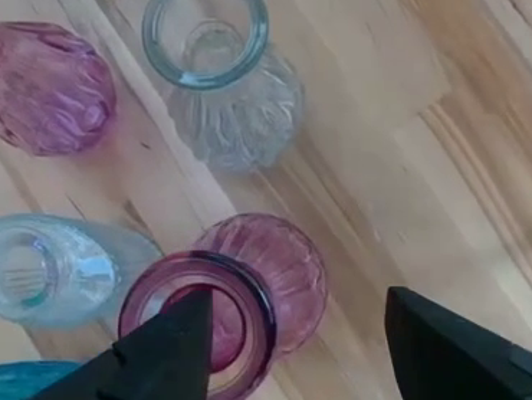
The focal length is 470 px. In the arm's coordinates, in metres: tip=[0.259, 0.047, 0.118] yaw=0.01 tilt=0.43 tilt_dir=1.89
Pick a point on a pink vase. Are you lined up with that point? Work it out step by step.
Pink vase: pixel (32, 71)
Spot straight below the gripper: (312, 277)
Error right in the image ≈ -0.108 m
Error up in the image ≈ 0.083 m
Image right, in the arm's axes = (cos(yaw), sin(yaw)) = (cos(0.01), sin(0.01)) = (1.000, 0.010)
Image up, in the arm's axes = (-sin(yaw), cos(yaw)) = (-0.010, 1.000)
Move = error right × image right + error up × image up = -0.108 × (1.000, 0.010) + 0.083 × (-0.010, 1.000) = (-0.109, 0.082) m
Goal = tip + move = (0.259, 0.047) + (-0.109, 0.082) = (0.150, 0.129) m
Distance to move = √((-0.109)² + 0.082²) = 0.136 m
Lined up (within 0.02 m)? 0.136 ≥ 0.02, so no
